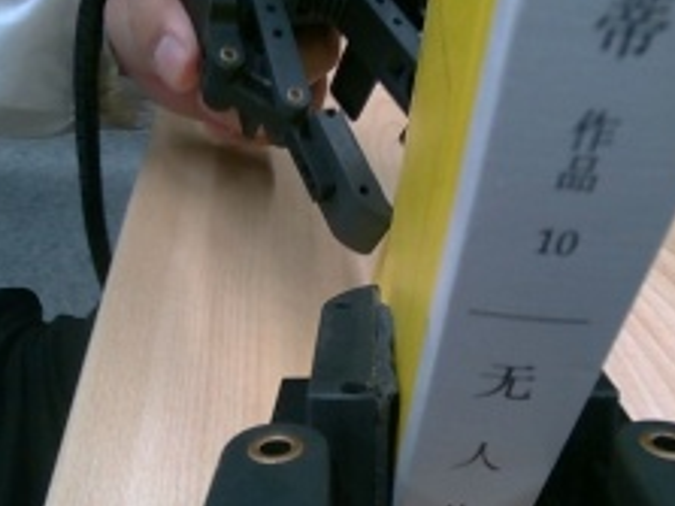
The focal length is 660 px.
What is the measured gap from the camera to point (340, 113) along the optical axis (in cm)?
20.1

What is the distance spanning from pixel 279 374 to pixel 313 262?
6.3 centimetres

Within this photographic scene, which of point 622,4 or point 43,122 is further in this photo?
point 43,122

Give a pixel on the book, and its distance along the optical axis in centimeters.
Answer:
[588,234], 5.3 centimeters

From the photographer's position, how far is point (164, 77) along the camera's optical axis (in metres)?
0.232

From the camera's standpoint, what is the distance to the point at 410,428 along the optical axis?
0.070 metres

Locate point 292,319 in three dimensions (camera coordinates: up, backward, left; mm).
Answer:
(-25, -248, 17)

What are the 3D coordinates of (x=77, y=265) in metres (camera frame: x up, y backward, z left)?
(-0.023, -1.195, 0.458)

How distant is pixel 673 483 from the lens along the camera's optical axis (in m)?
0.062

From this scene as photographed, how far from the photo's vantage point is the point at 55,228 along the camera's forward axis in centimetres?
127.4

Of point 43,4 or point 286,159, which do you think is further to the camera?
point 286,159

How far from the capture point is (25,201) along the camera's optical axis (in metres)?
1.339

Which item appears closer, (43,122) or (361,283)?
(361,283)

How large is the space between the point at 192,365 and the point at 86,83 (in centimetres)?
14.9

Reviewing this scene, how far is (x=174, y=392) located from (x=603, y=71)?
19.6cm

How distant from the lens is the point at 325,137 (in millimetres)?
196

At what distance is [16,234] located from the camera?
1257 millimetres

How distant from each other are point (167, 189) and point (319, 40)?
0.107 metres
